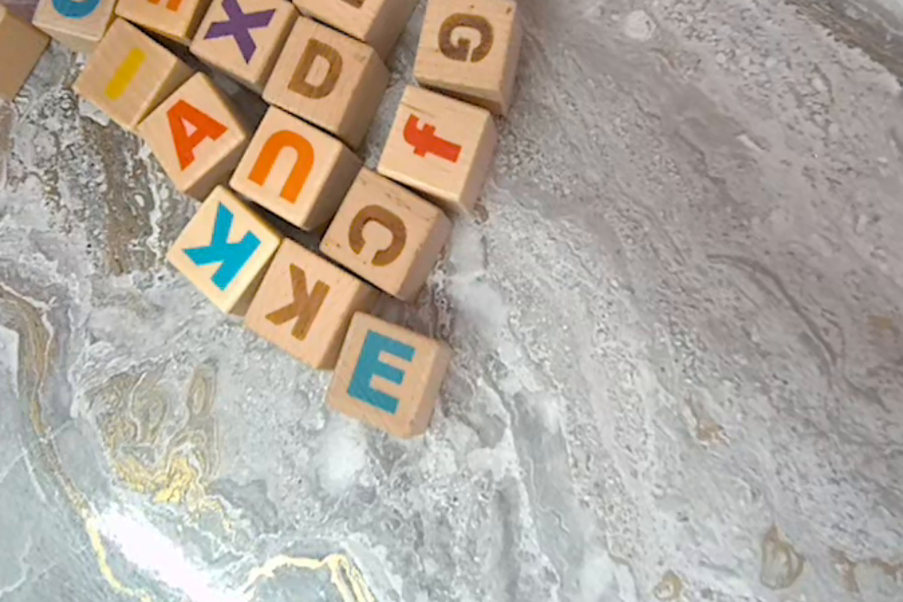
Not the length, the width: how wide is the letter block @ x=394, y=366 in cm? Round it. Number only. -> 3
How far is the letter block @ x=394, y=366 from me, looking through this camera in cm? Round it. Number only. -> 28
